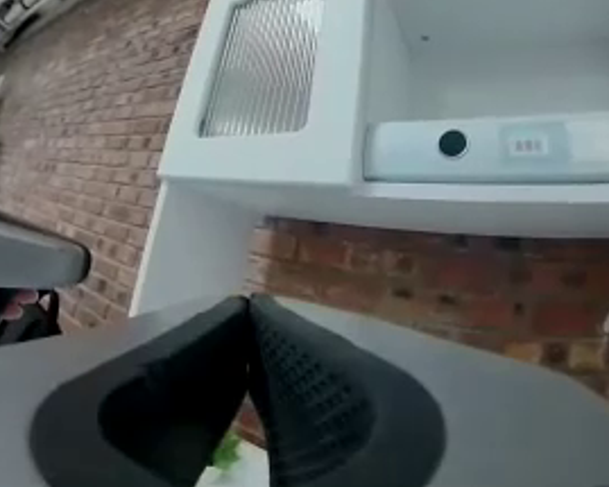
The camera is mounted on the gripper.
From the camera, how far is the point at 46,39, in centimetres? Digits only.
187.3
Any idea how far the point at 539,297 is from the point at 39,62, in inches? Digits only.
117.8
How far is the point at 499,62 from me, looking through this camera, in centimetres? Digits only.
52.1
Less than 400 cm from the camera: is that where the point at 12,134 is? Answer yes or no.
Yes.
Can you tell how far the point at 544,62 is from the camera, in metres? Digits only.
0.484
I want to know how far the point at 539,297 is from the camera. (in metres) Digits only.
0.550
